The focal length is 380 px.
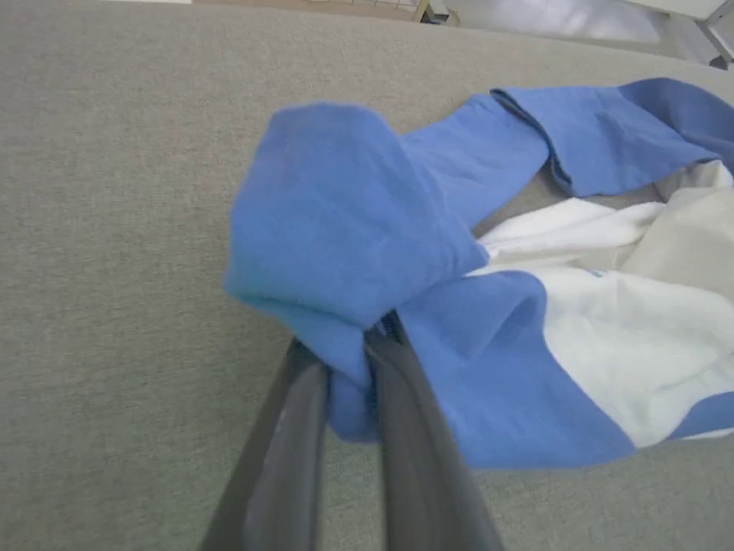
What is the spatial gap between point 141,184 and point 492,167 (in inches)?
8.06

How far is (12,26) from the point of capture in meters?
0.192

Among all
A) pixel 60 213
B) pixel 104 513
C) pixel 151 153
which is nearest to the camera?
pixel 104 513

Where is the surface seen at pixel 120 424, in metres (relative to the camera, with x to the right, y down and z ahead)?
(-0.098, 0.059, 0.140)

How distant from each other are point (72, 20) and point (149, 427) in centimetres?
24.9

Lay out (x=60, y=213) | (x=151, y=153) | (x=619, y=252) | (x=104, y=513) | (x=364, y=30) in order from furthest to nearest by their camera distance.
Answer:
(x=364, y=30), (x=619, y=252), (x=151, y=153), (x=60, y=213), (x=104, y=513)

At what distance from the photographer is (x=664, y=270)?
0.214 m

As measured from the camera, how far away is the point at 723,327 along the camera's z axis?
0.188m

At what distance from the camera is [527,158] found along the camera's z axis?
0.841 ft

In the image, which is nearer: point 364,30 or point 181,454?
point 181,454

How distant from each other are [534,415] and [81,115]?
0.253 metres

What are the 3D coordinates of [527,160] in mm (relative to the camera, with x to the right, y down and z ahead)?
(107, -78, 255)

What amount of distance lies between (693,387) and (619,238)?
0.090 meters

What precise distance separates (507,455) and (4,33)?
336mm

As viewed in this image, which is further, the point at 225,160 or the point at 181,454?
the point at 225,160

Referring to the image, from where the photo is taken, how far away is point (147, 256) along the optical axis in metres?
0.163

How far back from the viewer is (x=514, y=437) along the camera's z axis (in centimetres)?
13.1

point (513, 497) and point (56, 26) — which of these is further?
point (56, 26)

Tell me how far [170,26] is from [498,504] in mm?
330

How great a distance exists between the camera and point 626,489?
0.655ft

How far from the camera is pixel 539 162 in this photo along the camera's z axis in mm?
262

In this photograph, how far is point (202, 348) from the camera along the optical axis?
0.517 ft

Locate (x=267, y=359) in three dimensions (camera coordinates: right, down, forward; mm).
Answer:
(-44, 37, 163)
